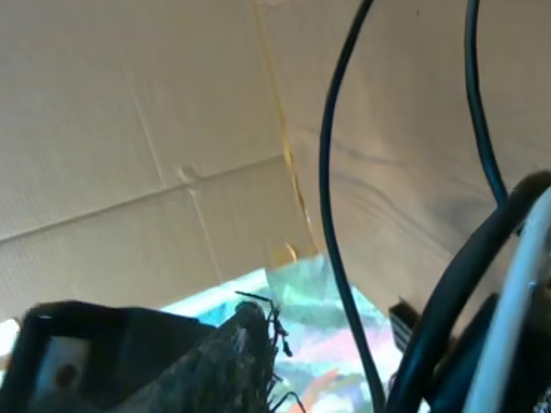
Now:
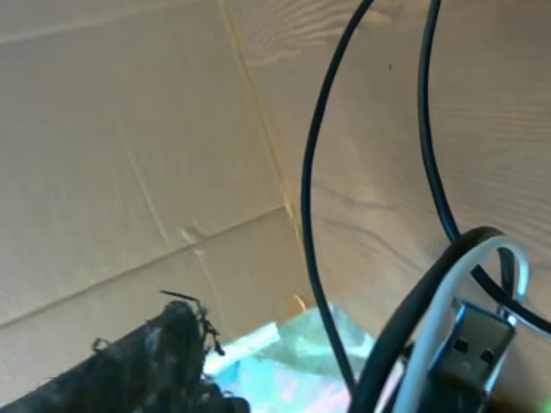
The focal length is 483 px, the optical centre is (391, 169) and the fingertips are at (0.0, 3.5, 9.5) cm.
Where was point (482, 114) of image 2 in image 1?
[516, 72]
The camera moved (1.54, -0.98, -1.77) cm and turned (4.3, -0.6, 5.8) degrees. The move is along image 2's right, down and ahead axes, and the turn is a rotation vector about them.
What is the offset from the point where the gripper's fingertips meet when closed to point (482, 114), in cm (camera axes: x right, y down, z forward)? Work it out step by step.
Same point in image 1: (516, 72)
Lens distortion: small
Corrected for the turn = (516, 72) rotated by (-4.3, 0.6, -5.8) degrees = (511, 97)
Parallax in x = 511 - 482 = 29 px
Pixels from centre = 511 - 391 = 120 px
Depth = (focal length * move right - pixels from centre * move ahead) / parallax = (483 * 1.54 - 120 * (-1.77)) / 29 = (743.82 - (-212.4)) / 29 = 956.22 / 29 = 33.0 cm
Right of the camera = (x - centre x) * depth / focal length = (482 - 391) * 33.0 / 483 = 6.2 cm
Down from the camera = (y - centre y) * depth / focal length = (114 - 169) * 33.0 / 483 = -3.8 cm
From the fingertips = (right, down, depth) - fingertips = (6.2, -3.8, 33.0) - (0.0, 3.5, 9.5) = (6.2, -7.3, 23.5) cm
Between the fingers? no
